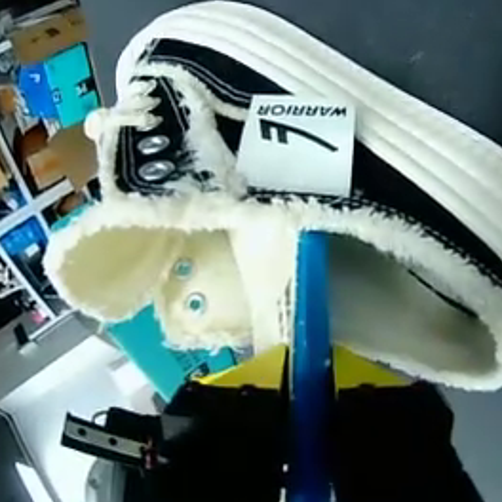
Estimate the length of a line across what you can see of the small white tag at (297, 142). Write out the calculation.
Real span: about 3.4 cm
Opposite edges: (242, 137), (351, 148)
Apparent span = sqrt((351 - 242)^2 + (148 - 137)^2) = 110 px
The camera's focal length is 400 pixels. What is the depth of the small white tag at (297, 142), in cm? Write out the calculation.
Distance from the camera = focal length * real span / apparent span = 400 * 3.4 / 110 = 12.4 cm
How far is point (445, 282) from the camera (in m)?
0.099
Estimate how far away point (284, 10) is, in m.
0.166
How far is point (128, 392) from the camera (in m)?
3.001
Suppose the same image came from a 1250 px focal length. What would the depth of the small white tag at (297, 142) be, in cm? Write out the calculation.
Distance from the camera = focal length * real span / apparent span = 1250 * 3.4 / 110 = 38.6 cm
